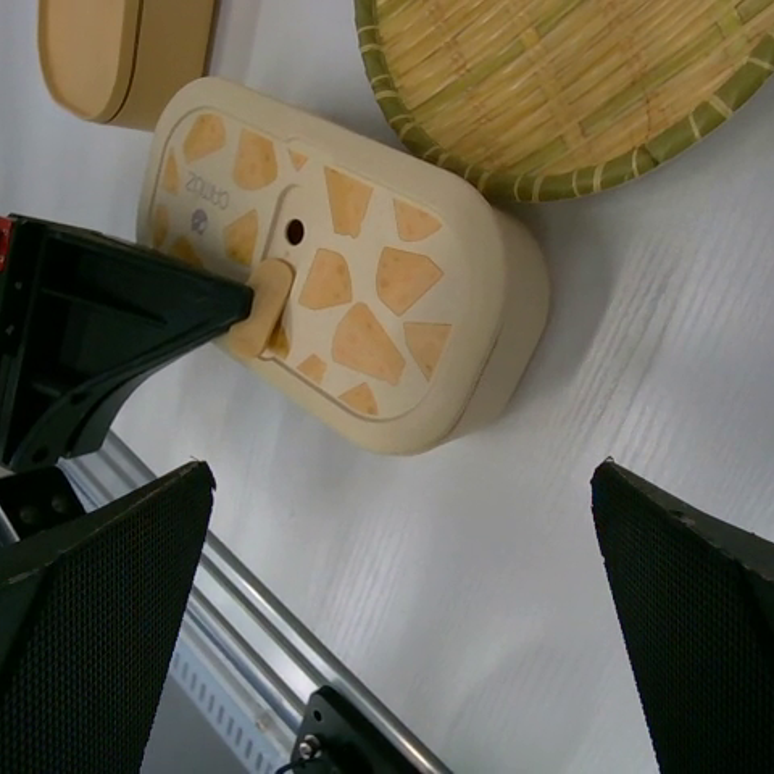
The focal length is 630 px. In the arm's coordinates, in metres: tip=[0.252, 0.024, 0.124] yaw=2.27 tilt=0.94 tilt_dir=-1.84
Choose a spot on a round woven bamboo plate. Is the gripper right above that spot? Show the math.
Round woven bamboo plate: pixel (547, 100)
Where the gripper would land: (585, 412)
Offset right in the picture: about -0.013 m
Offset up in the picture: about 0.112 m
Picture right, in the arm's axes = (cos(yaw), sin(yaw)) = (cos(2.27), sin(2.27)) = (-0.644, 0.765)
Picture up, in the arm's axes = (-sin(yaw), cos(yaw)) = (-0.765, -0.644)
Move = offset right * picture right + offset up * picture up = -0.013 * (-0.644, 0.765) + 0.112 * (-0.765, -0.644) = (-0.077, -0.082) m
Goal = tip + move = (0.252, 0.024) + (-0.077, -0.082) = (0.175, -0.058) m
Length of the move = sqrt((-0.077)^2 + (-0.082)^2) = 0.112 m
Lined up (within 0.02 m)? 0.112 >= 0.02, so no
